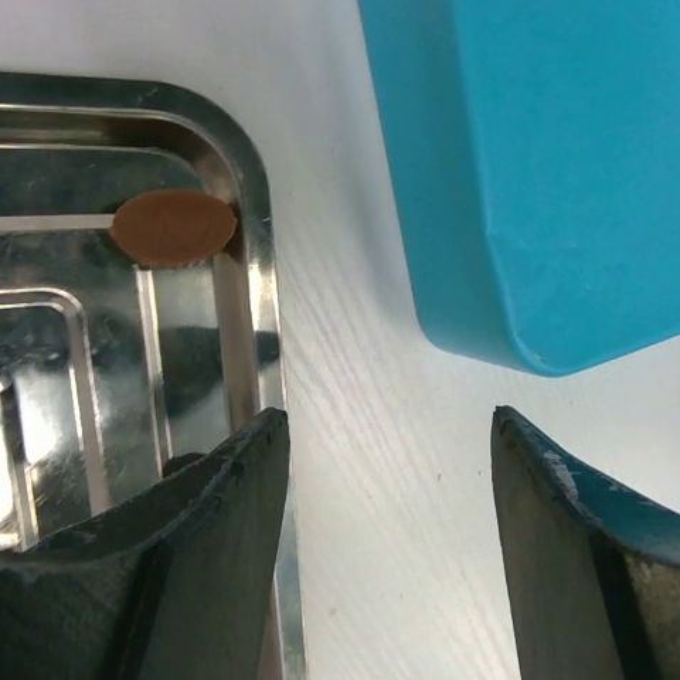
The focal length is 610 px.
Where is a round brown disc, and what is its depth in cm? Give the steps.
Position in the image: (176, 223)
Endpoints: (111, 228), (234, 228)
Span in pixels = 234 - 111 = 123 px
Real span ~ 3.7 cm
Distance = focal length * real span / span in pixels = 610 * 3.7 / 123 = 18.3 cm
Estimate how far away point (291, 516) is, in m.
0.23
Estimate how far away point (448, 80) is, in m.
0.18
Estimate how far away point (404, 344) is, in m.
0.25
